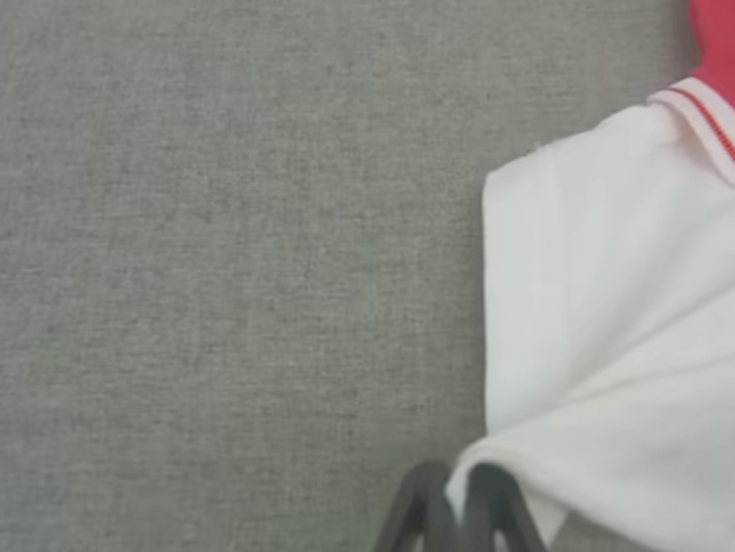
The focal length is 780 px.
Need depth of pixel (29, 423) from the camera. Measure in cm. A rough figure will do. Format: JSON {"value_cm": 18}
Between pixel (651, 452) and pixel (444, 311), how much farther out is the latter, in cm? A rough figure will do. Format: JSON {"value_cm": 6}
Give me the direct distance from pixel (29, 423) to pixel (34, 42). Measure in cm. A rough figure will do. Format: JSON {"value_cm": 13}
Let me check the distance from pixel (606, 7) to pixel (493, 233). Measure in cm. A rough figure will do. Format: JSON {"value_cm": 10}
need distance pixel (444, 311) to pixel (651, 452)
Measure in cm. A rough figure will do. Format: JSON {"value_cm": 7}
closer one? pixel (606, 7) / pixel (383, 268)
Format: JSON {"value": "pixel (383, 268)"}
